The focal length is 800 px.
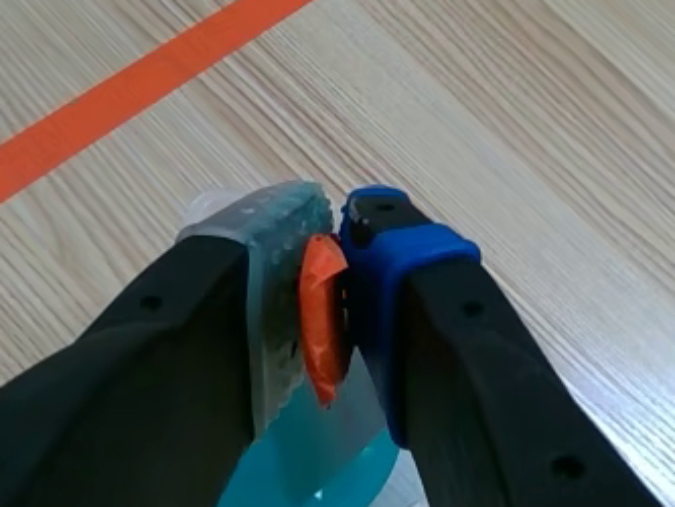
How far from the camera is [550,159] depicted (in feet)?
1.142

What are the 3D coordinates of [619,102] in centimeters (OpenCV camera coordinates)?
(13.5, -7.2, 36.6)

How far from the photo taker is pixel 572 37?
1.233 feet

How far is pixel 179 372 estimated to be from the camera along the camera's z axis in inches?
3.54

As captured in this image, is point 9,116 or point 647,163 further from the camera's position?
point 647,163

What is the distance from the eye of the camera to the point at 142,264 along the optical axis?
30.3 cm

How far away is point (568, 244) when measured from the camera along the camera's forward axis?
0.334 metres

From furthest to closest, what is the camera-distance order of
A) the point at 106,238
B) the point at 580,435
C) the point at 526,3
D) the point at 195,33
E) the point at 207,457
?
1. the point at 526,3
2. the point at 195,33
3. the point at 106,238
4. the point at 207,457
5. the point at 580,435

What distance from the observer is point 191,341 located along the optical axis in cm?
9.2

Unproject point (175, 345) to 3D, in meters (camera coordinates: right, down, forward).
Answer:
(-0.017, 0.010, 0.088)

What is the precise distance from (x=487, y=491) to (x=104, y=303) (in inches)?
9.65

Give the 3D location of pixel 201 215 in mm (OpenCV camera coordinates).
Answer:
(-52, -15, 313)

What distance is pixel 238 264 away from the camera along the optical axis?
0.103 meters

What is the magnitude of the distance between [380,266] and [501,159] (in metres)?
0.253

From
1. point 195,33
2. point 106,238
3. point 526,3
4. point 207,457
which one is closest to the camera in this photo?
point 207,457

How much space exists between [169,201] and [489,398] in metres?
0.253

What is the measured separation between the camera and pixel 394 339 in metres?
0.106

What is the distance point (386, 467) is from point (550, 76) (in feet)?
0.670

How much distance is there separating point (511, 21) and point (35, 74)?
21.4 cm

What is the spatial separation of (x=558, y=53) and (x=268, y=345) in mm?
303

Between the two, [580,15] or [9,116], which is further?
[580,15]

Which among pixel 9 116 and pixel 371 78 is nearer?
pixel 9 116

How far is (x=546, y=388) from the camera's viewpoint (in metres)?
0.076
